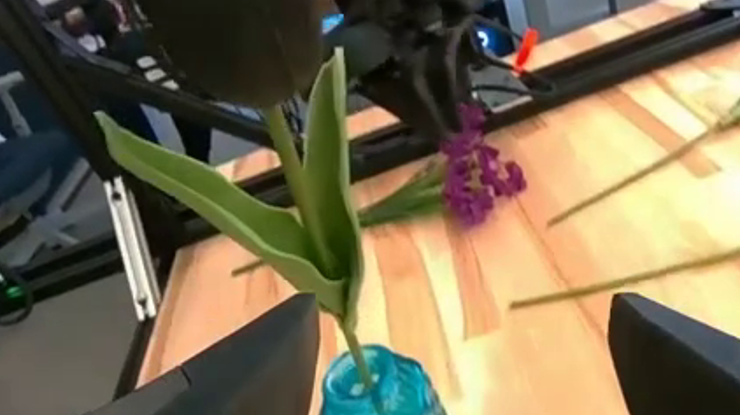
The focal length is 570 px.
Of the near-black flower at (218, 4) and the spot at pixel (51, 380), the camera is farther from the spot at pixel (51, 380).
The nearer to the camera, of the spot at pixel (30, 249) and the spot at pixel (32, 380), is the spot at pixel (32, 380).
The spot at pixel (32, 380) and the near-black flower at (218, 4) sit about 2.4 metres from each other.
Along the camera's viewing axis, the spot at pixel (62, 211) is 3.0 metres out.
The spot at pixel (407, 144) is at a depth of 0.6 metres.
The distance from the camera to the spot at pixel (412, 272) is 0.5 metres.
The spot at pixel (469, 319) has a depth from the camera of 0.4 metres.
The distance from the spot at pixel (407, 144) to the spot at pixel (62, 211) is 2.8 metres.
